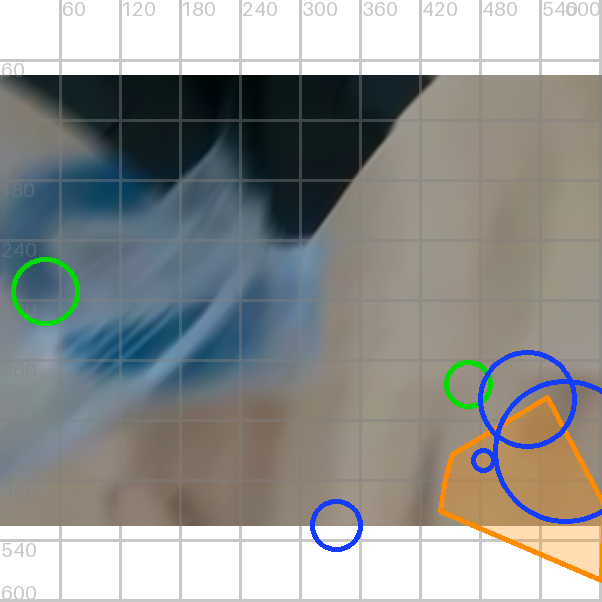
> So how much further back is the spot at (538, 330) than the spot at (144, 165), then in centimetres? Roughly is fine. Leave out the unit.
19
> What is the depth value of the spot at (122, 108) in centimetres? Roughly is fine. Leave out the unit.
7
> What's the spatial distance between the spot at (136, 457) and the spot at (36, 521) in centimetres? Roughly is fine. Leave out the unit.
5
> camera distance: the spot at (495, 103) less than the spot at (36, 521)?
Yes.
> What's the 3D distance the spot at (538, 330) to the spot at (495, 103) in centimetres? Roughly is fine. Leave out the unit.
7
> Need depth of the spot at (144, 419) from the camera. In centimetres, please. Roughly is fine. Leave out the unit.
29
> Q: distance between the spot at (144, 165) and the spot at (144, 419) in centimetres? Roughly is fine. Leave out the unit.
22
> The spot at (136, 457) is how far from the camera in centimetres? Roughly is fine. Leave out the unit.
30
